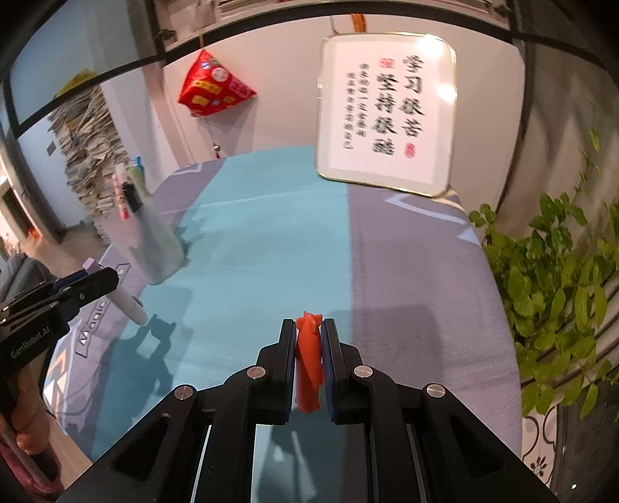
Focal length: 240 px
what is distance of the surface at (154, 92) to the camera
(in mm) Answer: That's 471 mm.
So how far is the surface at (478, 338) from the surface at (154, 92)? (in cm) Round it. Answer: Somewhere around 90 cm.
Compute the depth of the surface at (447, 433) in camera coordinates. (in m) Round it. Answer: The depth is 0.05 m.
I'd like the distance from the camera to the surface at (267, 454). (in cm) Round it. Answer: 13 cm, roughly.
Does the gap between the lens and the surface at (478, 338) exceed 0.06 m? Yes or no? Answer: Yes
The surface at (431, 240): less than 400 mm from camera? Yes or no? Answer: Yes
